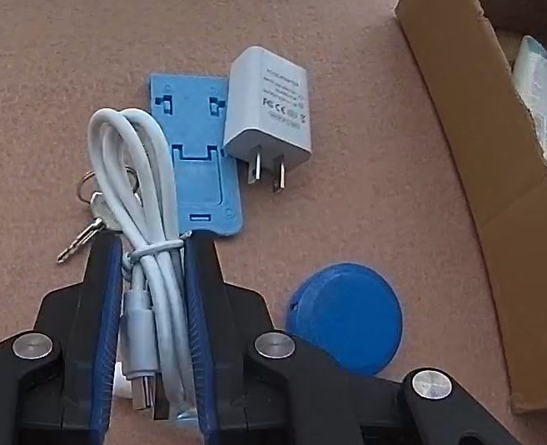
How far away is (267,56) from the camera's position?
21.6 centimetres

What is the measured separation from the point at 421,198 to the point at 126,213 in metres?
0.171

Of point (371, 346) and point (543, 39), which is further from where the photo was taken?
point (543, 39)

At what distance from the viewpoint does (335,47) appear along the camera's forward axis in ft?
0.886

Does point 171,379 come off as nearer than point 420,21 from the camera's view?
Yes

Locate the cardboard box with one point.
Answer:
(480, 145)

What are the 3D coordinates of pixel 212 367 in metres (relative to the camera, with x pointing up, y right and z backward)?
(-0.024, -0.009, -0.082)

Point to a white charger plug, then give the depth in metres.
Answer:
[268,116], 0.204 metres

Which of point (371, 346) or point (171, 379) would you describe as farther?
point (371, 346)

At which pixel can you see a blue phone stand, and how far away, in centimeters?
(196, 145), 21.2 centimeters

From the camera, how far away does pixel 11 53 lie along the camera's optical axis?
202 millimetres

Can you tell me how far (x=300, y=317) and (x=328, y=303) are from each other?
0.013 m

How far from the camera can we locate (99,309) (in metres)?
0.088

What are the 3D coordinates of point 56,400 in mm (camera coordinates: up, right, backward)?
(-29, -31, -70)

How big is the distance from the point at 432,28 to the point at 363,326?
16.8 cm

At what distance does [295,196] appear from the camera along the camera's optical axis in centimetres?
22.6

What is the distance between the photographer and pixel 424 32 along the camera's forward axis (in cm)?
27.2

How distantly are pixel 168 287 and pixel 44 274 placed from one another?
0.087m

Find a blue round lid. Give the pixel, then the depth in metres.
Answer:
[347, 316], 0.199 metres

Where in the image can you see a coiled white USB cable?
(141, 203)

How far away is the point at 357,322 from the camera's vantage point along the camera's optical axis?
0.200 m

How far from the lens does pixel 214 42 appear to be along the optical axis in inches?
9.57
